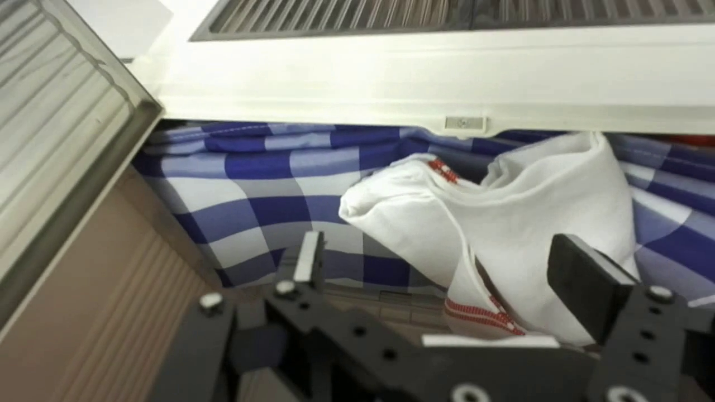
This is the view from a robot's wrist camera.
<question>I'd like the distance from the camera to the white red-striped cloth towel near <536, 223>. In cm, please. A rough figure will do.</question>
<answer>Close to 22 cm.</answer>
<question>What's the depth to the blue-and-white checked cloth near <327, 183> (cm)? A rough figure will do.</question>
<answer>Estimated at 29 cm.</answer>
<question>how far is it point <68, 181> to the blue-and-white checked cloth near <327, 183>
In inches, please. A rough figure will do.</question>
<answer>Around 6 in, point to point.</answer>
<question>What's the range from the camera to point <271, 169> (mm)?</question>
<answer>It's roughly 272 mm from the lens.</answer>
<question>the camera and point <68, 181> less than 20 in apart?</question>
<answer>Yes.</answer>
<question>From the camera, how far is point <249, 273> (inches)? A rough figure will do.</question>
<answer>It's roughly 16 in from the lens.</answer>
